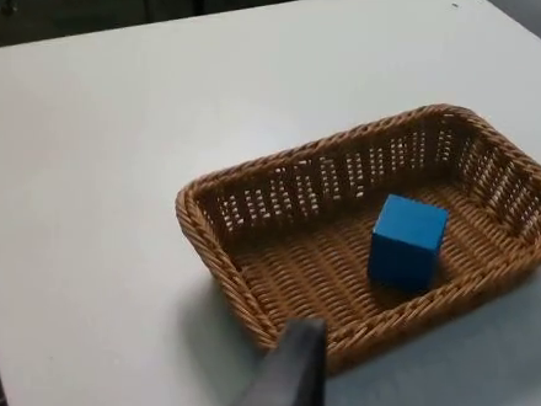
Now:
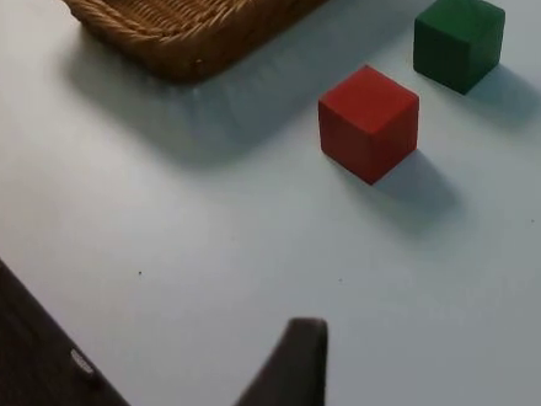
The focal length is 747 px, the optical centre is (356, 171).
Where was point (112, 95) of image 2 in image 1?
[221, 371]
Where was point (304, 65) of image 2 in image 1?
[427, 393]
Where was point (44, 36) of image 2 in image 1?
[176, 274]
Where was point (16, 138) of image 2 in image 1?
[111, 399]
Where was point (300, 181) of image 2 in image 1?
out of view
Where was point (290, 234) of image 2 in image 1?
out of view
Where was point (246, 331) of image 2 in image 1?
out of view
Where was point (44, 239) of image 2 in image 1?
out of view
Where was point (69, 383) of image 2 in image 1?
out of view
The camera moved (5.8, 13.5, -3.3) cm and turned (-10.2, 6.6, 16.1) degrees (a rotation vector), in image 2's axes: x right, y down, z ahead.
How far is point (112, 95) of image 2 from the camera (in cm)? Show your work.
Same point in image 1: (221, 371)
Lens distortion: small
Without the rotation = (221, 371) rotated by (10.2, -6.6, -16.1) degrees = (180, 279)
Disparity in y = 279 − 95 = 184 px
Pixels from centre = 279 − 171 = 108 px
Depth = (focal length × move down − pixels from centre × move ahead) / disparity = (747 × 13.5 − 108 × (-3.3)) / 184 = (10084.5 − (-356.4)) / 184 = 10440.9 / 184 = 56.7 cm
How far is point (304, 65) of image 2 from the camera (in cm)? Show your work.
Same point in image 1: (427, 393)
Lens distortion: small
Without the rotation = (427, 393) rotated by (10.2, -6.6, -16.1) degrees = (379, 239)
Disparity in y = 239 − 65 = 174 px
Pixels from centre = 239 − 171 = 68 px
Depth = (focal length × move down − pixels from centre × move ahead) / disparity = (747 × 13.5 − 68 × (-3.3)) / 174 = (10084.5 − (-224.4)) / 174 = 10308.9 / 174 = 59.2 cm
